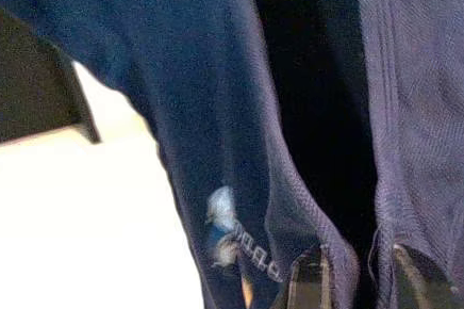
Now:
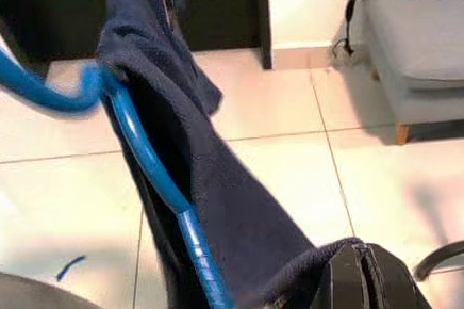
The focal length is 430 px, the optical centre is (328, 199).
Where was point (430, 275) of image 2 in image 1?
hidden
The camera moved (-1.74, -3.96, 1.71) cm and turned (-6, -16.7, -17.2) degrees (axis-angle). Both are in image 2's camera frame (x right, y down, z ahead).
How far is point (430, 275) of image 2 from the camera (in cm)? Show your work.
Match in image 1: hidden, so can't triangulate
Depth ~ 100.5 cm
